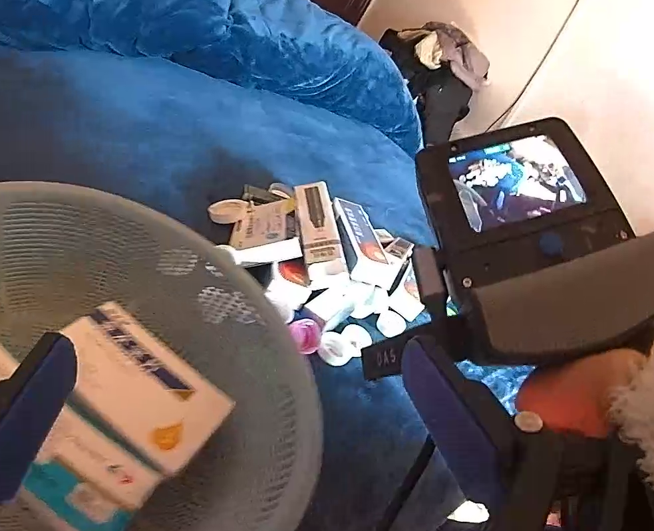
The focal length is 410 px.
Input: What's the depth of the spot at pixel (295, 123) in this frame? Measure in millimetres.
Output: 783
Input: Between the spot at pixel (378, 100) and the spot at pixel (392, 189), what's closest to the camera?
Output: spot at pixel (392, 189)
Input: Depth of the spot at pixel (113, 179) from the viewer? Measure in millimetres.
Output: 368
Input: Less than 1200 mm between the lens and the spot at pixel (576, 54)? Answer yes or no.
Output: No
Input: Find the depth of the spot at pixel (450, 61). Measure in millimetres.
Output: 1898
Input: I'd like the distance from the camera to the spot at pixel (332, 265). Measure in millimetres.
Output: 381
